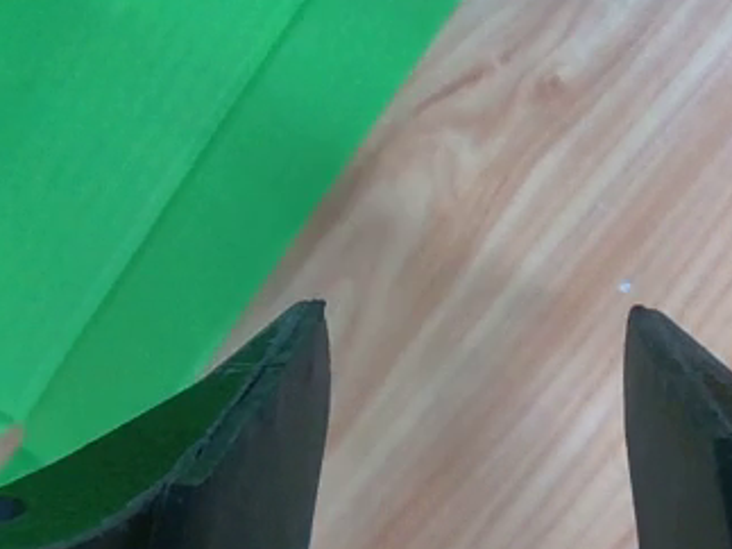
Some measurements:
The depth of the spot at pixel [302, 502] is 12.9cm.
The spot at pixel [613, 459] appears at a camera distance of 19.6cm.
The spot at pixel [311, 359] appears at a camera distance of 13.2cm.
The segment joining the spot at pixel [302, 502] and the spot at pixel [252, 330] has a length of 6.9cm.
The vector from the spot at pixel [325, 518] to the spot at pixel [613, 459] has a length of 5.9cm.
